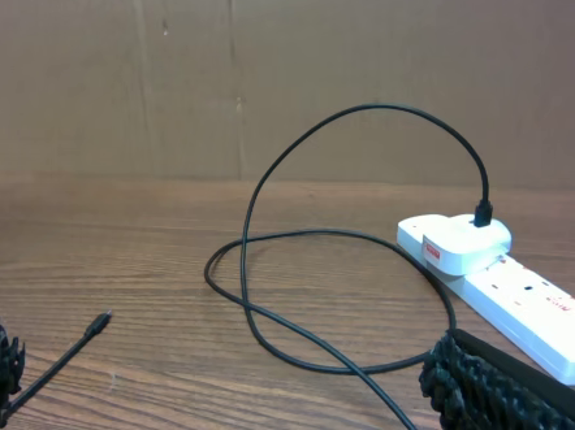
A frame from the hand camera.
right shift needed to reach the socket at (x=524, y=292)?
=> yes
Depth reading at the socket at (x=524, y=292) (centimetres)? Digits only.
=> 33.6
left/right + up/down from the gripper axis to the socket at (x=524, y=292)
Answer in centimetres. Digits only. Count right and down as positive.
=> (23.3, 14.1)
